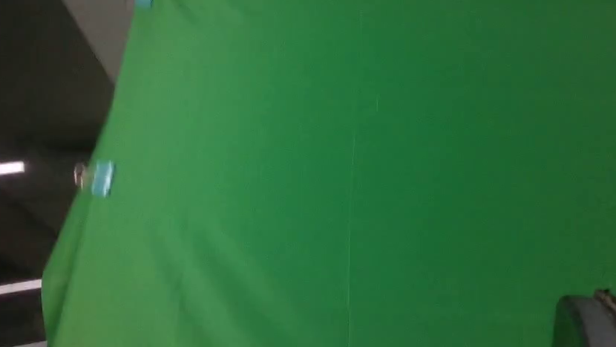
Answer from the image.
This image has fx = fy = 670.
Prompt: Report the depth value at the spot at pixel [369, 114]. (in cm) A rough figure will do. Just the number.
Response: 54

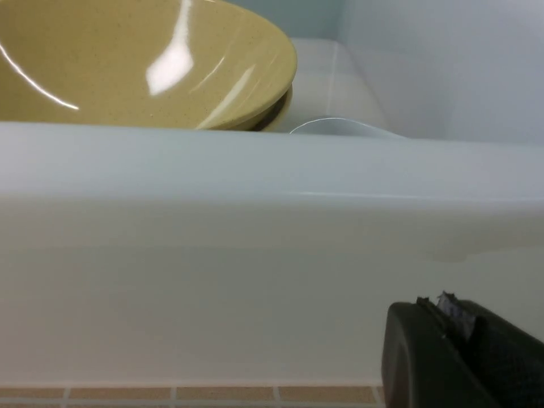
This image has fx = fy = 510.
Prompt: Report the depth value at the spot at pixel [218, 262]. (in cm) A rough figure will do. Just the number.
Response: 16

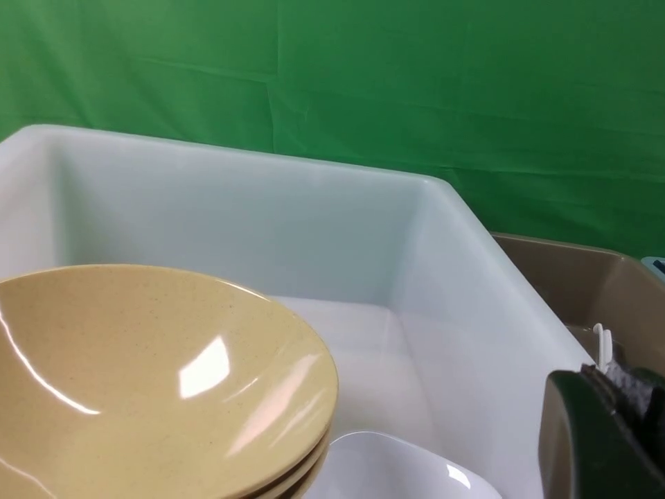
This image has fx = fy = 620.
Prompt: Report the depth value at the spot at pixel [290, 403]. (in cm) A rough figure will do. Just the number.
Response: 37

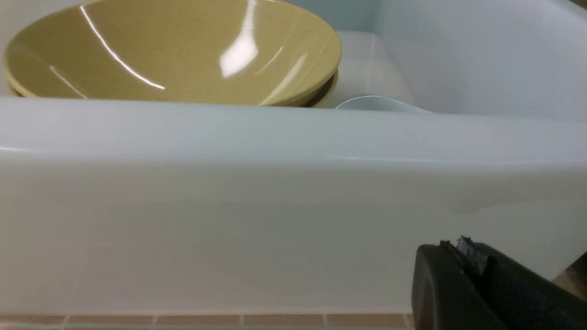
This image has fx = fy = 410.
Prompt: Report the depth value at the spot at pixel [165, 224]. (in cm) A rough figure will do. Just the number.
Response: 17

